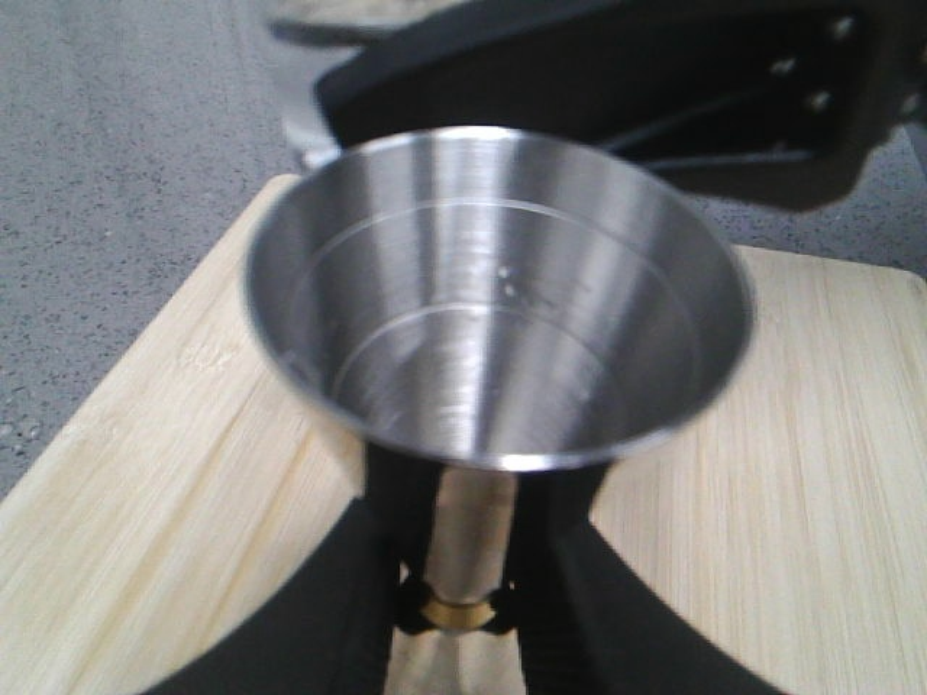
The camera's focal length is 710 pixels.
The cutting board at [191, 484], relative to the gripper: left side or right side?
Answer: Left.
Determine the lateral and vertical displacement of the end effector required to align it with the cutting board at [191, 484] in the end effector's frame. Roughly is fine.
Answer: Left: 8cm, down: 4cm.
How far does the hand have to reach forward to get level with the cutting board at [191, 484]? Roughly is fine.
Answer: 8cm.
